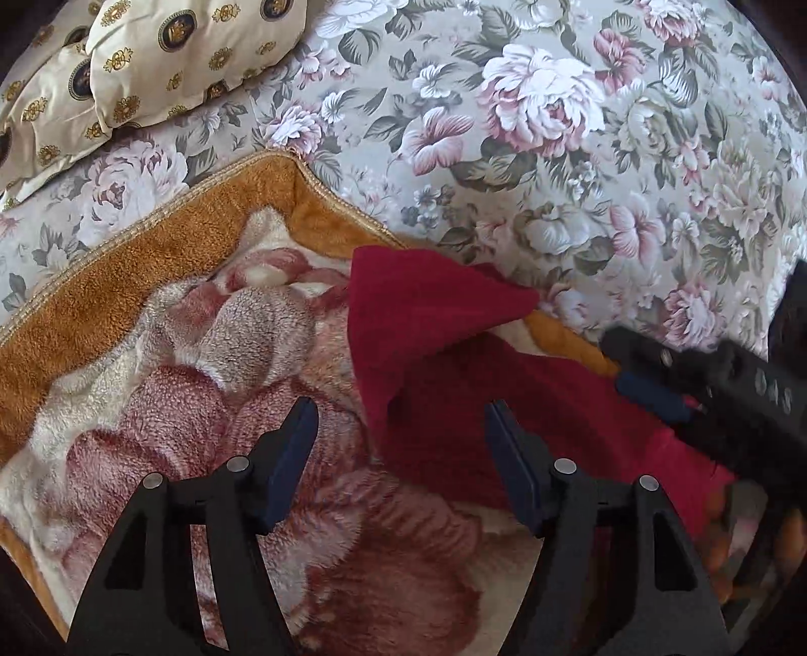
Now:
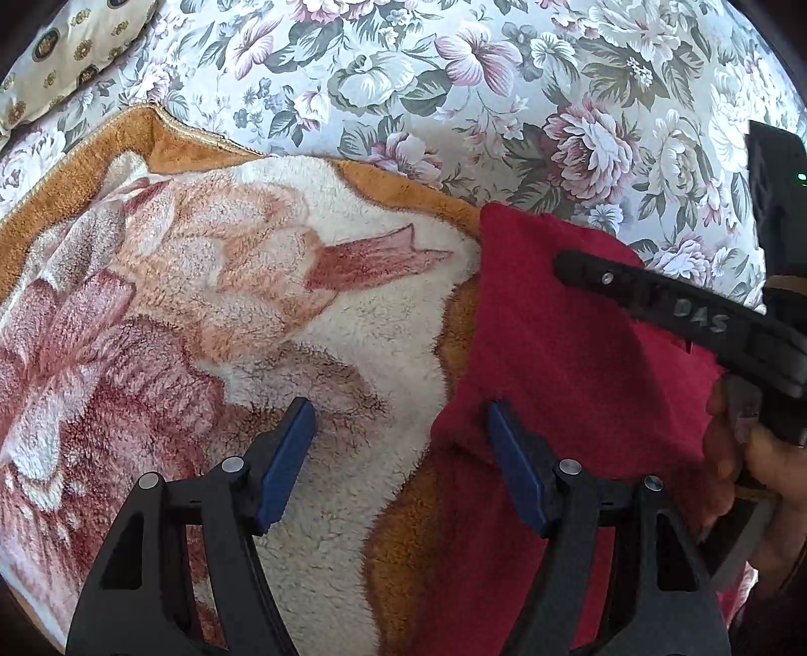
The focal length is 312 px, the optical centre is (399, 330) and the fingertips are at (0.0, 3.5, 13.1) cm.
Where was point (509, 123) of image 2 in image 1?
[644, 294]
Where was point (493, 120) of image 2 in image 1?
[635, 289]
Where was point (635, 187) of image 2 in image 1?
[708, 346]
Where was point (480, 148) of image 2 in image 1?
[619, 310]
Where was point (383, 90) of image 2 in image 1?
[561, 243]
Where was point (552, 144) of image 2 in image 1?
[667, 314]
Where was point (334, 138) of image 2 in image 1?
[506, 268]
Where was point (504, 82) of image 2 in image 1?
[649, 258]
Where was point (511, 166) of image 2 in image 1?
[635, 325]
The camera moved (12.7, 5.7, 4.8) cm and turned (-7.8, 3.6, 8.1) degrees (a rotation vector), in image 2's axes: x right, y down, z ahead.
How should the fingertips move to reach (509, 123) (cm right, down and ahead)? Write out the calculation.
Match in image 1: (644, 294)
Lens distortion: too large to triangulate
Estimated depth ~ 18.4 cm
Right of the camera ~ 8.2 cm
Down from the camera ~ -15.4 cm
Offset = (right, down, depth) - fingertips = (8.2, -15.4, 18.4) - (0.0, 3.5, 13.1) = (8.2, -18.9, 5.3) cm
Would closing now pinch that exact spot? no
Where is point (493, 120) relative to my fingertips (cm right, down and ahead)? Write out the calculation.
Match in image 1: (635, 289)
Lens distortion: too large to triangulate
Estimated depth ~ 18.6 cm
Right of the camera ~ 7.0 cm
Down from the camera ~ -15.7 cm
Offset = (right, down, depth) - fingertips = (7.0, -15.7, 18.6) - (0.0, 3.5, 13.1) = (7.0, -19.2, 5.5) cm
Would closing now pinch that exact spot? no
